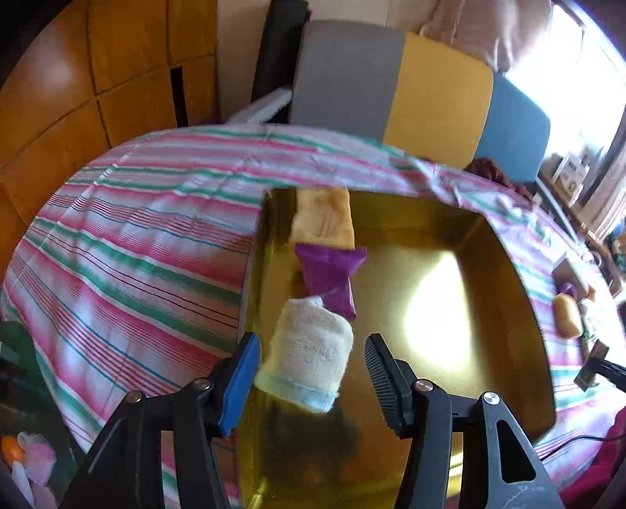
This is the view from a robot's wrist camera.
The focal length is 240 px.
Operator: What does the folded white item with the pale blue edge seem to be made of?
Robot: It seems to be made of soft cloth.
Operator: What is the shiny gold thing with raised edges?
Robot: A tray
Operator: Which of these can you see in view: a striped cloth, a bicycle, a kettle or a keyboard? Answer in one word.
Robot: Cloth
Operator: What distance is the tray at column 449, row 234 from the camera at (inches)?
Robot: The tray at column 449, row 234 sits 11.0 inches from the camera.
